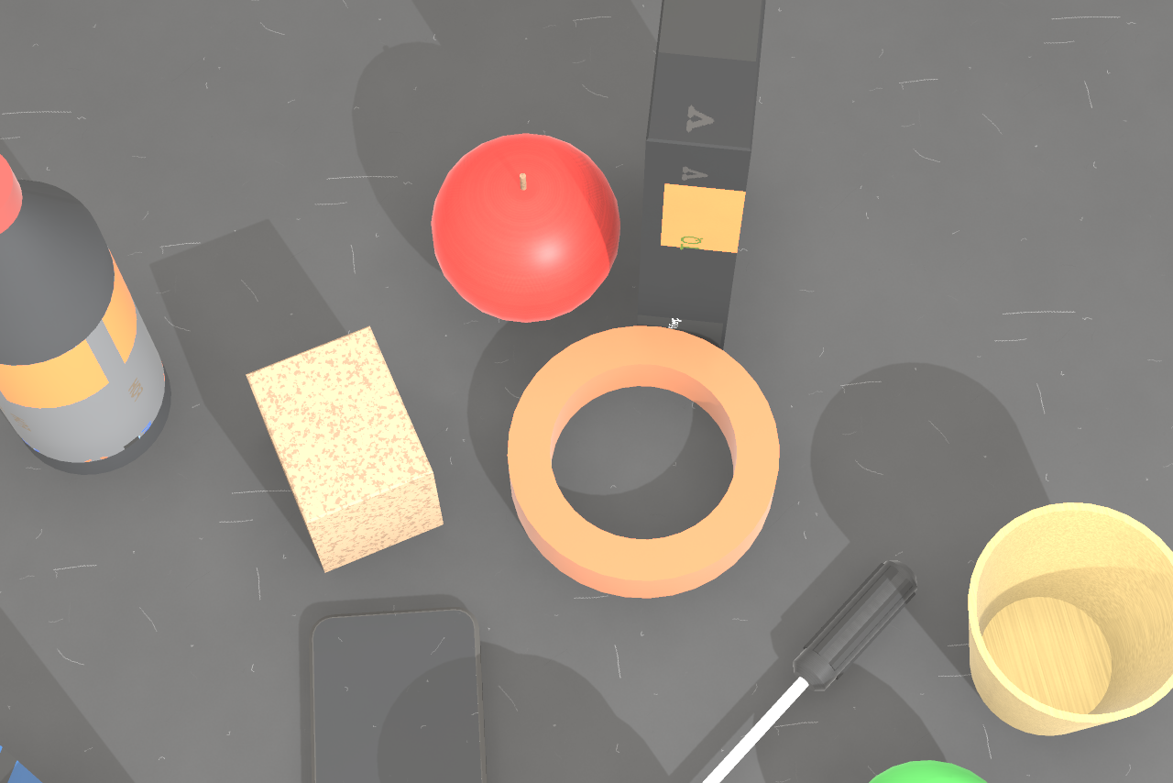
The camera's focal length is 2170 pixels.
Give me the depth of the point at (1022, 336). (in centimetres)
around 92.7 centimeters
Checking: how far is the cup at pixel (1071, 619) from my camera right now? (in centimetres)
around 87.6 centimeters
Please estimate how far the box at pixel (697, 162) lies from the point at (5, 252). (in centimetres)
around 24.3 centimeters
Check: the screwdriver at pixel (836, 646) nearer than 200 centimeters to camera? Yes or no?
yes
From the screwdriver at pixel (836, 646), how far is the point at (1022, 336)? (in centimetres)
around 16.7 centimeters
Would you say the box at pixel (697, 162) lies more than 33 centimeters from where the camera is? Yes or no?
yes
The cup at pixel (1071, 619) to the point at (850, 612), how far? (in centimetres)
around 9.2 centimeters
